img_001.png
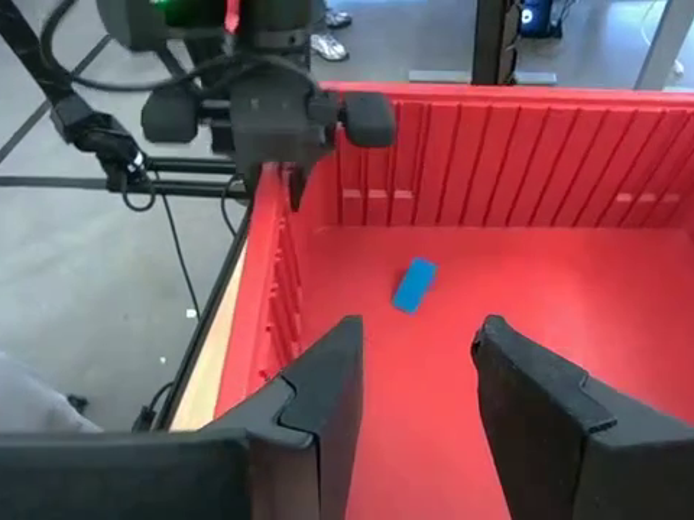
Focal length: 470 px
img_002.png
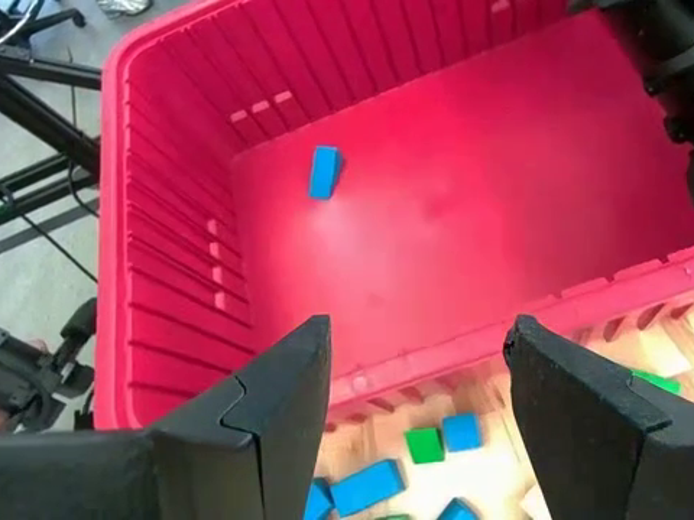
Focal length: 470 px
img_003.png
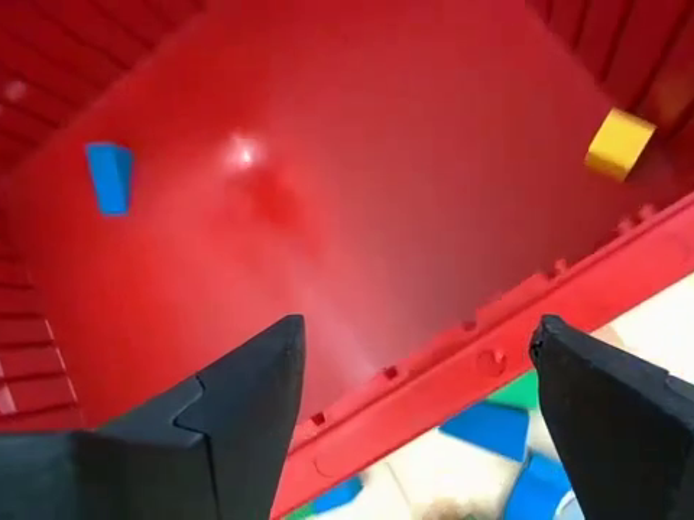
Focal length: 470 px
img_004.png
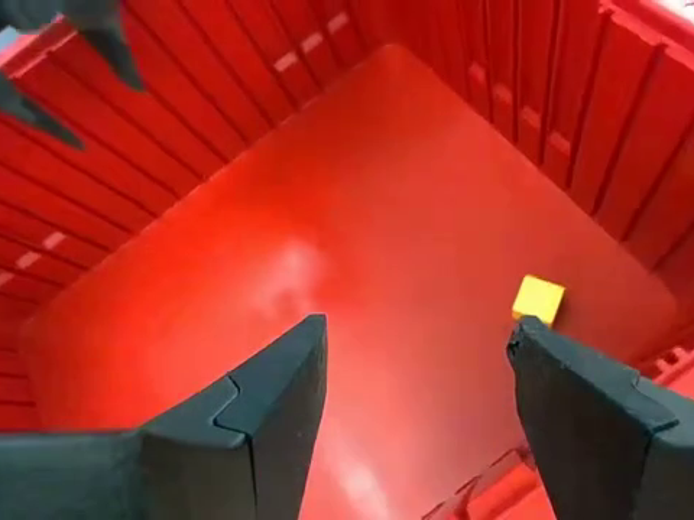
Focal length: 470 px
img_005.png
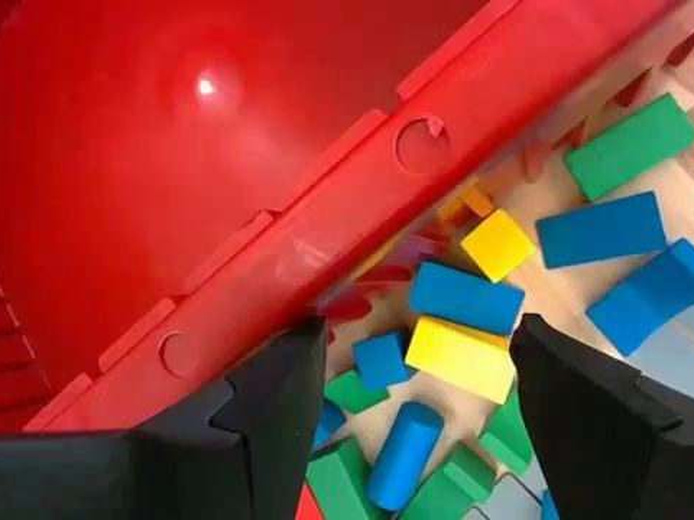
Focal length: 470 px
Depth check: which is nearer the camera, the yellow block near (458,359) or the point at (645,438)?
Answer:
point at (645,438)
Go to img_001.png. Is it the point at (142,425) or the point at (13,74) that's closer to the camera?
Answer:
point at (142,425)
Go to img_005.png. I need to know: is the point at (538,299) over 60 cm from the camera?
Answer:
no
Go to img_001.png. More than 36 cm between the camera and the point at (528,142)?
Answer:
yes
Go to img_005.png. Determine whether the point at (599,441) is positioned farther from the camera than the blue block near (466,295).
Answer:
no
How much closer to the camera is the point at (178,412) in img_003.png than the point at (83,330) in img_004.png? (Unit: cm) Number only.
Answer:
33.1
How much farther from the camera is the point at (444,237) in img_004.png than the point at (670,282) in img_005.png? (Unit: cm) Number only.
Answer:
9.8
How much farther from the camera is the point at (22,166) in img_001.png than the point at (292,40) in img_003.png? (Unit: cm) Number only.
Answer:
191.2
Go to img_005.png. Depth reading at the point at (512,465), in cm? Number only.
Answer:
27.0
